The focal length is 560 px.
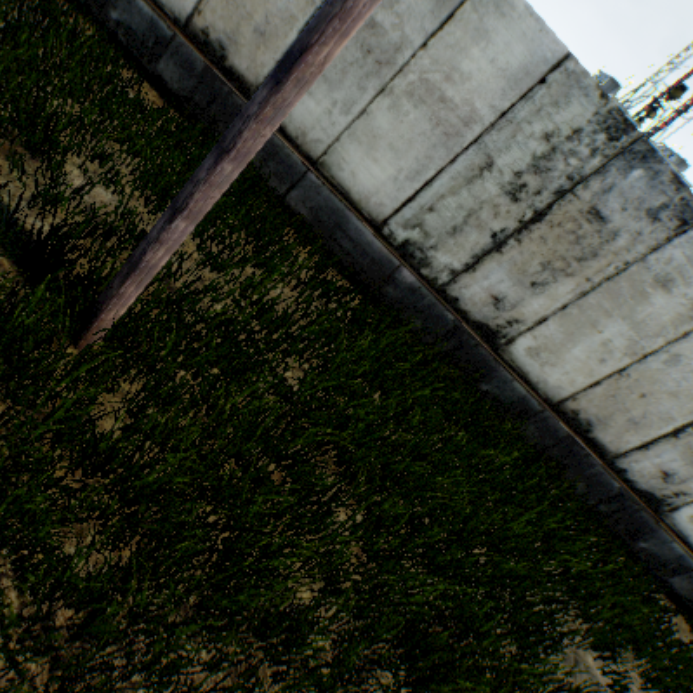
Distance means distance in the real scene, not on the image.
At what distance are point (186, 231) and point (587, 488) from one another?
7.94 metres

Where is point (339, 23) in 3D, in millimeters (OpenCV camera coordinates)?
(-44, -1585, 2696)

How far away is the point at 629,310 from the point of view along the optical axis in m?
7.68

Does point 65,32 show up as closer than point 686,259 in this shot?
Yes

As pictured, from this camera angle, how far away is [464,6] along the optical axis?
6.28m

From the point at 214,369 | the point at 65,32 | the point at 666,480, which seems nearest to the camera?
the point at 214,369

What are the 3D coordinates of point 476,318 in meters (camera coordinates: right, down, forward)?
(1.79, -0.40, 8.14)

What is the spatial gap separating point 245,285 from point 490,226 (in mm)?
3435

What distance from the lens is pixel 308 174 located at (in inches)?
295

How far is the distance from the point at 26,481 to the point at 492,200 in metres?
6.21

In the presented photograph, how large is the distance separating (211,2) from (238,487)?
6009mm

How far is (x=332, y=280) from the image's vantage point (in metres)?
7.28

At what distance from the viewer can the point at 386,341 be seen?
717 centimetres

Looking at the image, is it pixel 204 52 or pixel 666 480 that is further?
pixel 666 480

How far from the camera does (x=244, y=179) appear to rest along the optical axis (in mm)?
7295

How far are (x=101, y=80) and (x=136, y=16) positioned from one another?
1267 mm

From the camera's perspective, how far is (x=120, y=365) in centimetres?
404

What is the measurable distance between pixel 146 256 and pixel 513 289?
554cm

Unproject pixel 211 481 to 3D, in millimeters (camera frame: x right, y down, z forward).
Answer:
(-988, 972, 3935)

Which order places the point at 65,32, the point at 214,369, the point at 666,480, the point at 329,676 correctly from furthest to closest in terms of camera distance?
the point at 666,480 > the point at 65,32 > the point at 214,369 > the point at 329,676

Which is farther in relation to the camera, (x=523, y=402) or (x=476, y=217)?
(x=523, y=402)

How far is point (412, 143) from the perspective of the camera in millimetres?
7099

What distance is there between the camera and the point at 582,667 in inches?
271
